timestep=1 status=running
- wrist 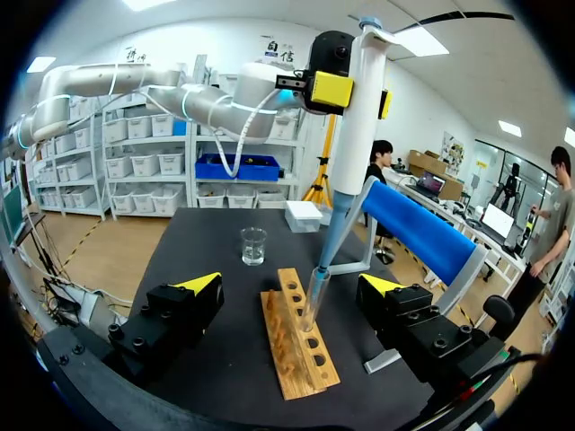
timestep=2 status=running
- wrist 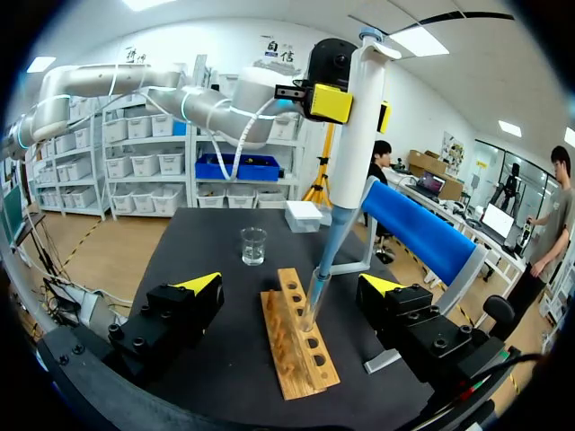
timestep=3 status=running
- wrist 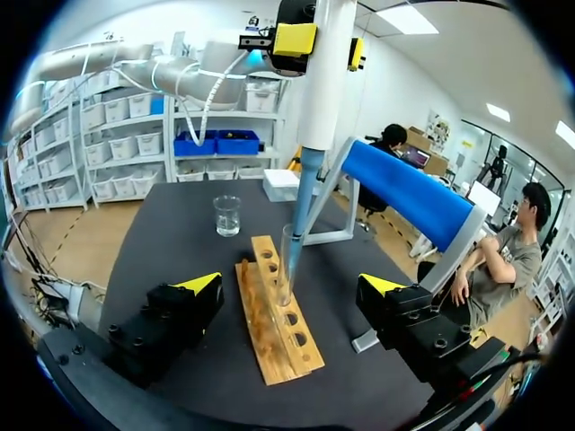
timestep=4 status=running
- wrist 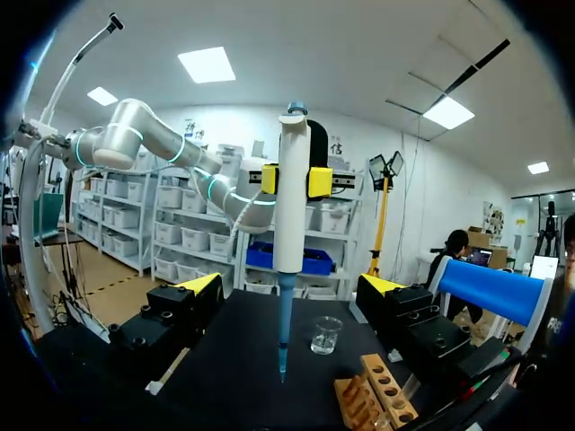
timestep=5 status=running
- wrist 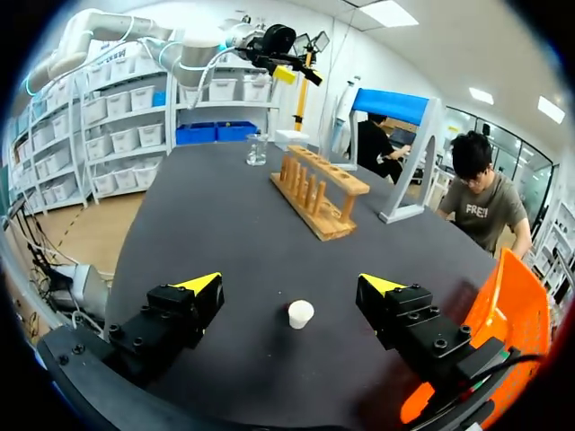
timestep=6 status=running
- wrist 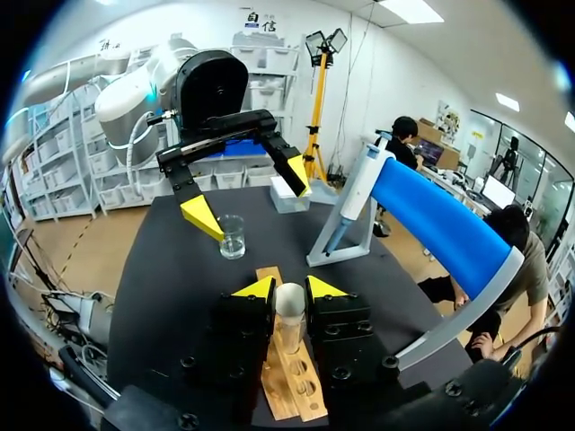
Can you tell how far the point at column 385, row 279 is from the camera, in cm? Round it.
38cm
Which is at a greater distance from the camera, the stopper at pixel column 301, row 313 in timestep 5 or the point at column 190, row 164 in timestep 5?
the point at column 190, row 164 in timestep 5
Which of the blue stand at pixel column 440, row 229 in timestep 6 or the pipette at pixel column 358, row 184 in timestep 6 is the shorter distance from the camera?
the blue stand
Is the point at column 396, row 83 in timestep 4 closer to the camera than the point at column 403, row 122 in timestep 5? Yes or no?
yes
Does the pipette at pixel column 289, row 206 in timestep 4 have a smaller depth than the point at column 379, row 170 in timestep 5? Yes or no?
yes
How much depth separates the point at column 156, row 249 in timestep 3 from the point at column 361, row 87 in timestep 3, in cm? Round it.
190cm
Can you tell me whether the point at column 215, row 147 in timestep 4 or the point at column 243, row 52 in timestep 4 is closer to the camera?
the point at column 243, row 52 in timestep 4
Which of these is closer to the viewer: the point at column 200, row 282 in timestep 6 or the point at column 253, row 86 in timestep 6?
the point at column 200, row 282 in timestep 6
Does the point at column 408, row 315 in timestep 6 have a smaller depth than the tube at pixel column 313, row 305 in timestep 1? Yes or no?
no
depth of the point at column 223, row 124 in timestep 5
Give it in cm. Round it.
198cm
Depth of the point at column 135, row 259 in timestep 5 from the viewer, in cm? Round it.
19cm
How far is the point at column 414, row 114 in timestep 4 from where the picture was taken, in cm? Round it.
192cm
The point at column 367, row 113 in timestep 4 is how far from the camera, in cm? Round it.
226cm
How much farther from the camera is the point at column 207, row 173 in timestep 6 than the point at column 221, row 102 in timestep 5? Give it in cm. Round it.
40cm
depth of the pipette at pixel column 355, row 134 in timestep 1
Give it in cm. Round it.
11cm
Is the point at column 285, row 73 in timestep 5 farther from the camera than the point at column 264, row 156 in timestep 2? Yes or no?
no
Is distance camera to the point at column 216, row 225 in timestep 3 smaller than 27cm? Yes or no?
no
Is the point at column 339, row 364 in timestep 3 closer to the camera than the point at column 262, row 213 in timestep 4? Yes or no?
yes
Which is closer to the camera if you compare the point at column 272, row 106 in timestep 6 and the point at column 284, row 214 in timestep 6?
the point at column 284, row 214 in timestep 6
